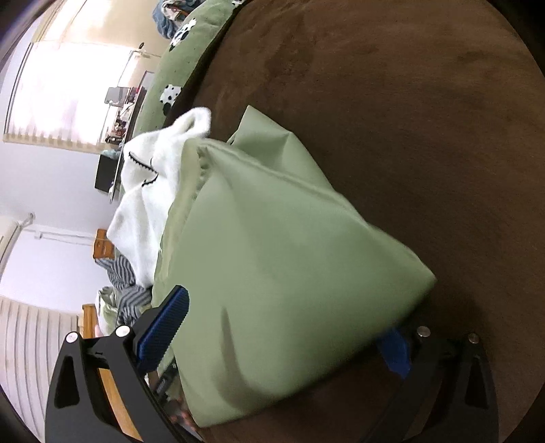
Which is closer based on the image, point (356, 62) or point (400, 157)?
point (400, 157)

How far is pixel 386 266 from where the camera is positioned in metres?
0.086

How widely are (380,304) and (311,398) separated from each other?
3.98 inches

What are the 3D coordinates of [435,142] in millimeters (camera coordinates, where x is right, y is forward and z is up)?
(84, 76, 42)

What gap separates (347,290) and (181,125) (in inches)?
17.29

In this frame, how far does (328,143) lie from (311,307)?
0.352ft

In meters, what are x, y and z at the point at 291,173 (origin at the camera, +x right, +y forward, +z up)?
(0.013, 0.133, 0.034)

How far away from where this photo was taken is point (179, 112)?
18.79 inches

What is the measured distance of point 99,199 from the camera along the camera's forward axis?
174.1cm

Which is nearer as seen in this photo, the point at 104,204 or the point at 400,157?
the point at 400,157

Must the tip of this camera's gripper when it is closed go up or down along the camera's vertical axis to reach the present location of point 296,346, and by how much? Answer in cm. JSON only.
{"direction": "down", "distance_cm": 3.3}

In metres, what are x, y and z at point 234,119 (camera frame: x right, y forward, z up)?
(-0.049, 0.258, 0.145)

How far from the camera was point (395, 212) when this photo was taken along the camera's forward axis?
0.308 feet

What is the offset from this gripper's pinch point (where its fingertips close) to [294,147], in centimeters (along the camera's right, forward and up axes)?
(1.6, 1.3, 9.3)

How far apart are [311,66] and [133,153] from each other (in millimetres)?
495

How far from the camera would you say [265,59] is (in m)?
0.219

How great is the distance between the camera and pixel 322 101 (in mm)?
141

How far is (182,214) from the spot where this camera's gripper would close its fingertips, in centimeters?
21.4

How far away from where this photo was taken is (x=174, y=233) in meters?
0.296

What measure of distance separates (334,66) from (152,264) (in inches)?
22.63

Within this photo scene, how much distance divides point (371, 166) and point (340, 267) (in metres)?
0.060

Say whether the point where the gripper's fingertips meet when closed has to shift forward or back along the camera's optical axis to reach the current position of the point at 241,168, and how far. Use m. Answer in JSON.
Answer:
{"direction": "forward", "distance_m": 0.035}

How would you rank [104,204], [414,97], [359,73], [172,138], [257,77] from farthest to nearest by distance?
[104,204], [172,138], [257,77], [359,73], [414,97]

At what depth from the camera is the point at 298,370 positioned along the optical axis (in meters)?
0.103

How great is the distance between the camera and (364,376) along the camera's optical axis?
9.5 cm

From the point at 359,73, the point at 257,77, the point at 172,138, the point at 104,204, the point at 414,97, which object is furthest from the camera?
the point at 104,204
